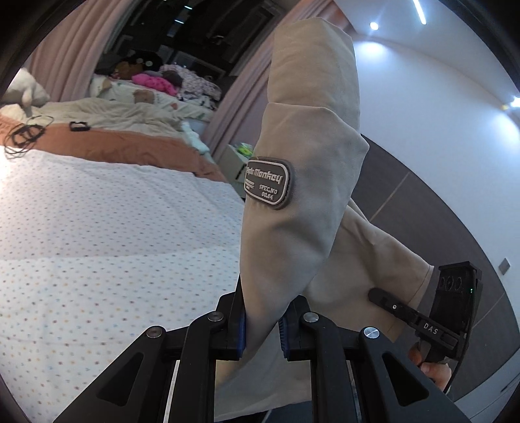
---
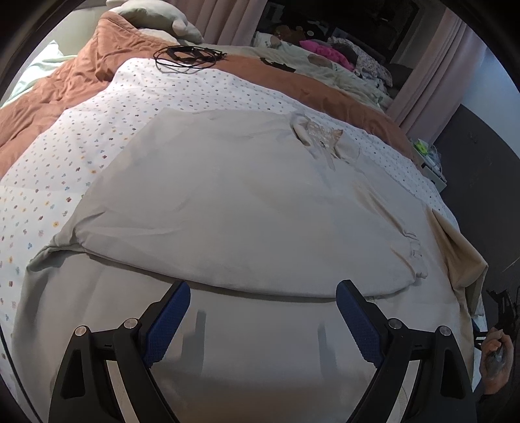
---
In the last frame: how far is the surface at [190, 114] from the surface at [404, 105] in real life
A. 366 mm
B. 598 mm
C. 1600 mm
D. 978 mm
C

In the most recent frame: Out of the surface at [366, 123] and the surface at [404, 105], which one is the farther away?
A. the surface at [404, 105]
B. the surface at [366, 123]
A

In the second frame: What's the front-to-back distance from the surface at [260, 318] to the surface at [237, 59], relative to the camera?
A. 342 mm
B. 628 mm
A

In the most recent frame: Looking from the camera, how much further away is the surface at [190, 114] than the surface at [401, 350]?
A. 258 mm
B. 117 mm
A

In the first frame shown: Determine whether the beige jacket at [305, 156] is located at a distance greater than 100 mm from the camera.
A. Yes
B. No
B

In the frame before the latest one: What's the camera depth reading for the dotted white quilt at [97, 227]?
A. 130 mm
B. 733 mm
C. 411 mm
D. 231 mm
C

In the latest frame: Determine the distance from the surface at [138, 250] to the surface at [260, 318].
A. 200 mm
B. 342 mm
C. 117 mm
C

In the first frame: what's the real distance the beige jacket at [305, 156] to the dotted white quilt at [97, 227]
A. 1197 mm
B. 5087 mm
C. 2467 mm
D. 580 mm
D

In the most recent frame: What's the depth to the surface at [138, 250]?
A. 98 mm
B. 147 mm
B

